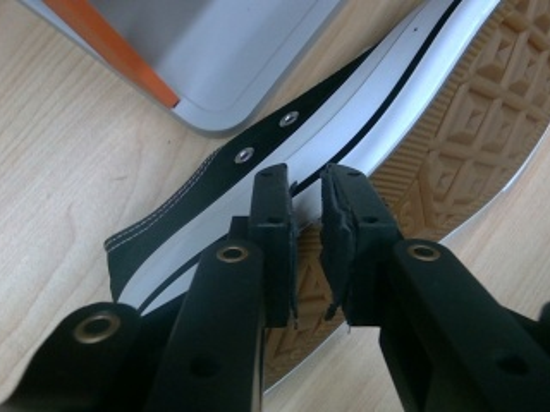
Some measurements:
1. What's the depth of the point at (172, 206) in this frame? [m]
0.181 m
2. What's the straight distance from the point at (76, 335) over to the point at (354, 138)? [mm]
99 mm
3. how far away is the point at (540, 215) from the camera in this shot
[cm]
18.8 cm
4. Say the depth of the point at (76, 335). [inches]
2.3 in
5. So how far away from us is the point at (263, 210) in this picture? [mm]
88 mm
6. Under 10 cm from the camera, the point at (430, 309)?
yes
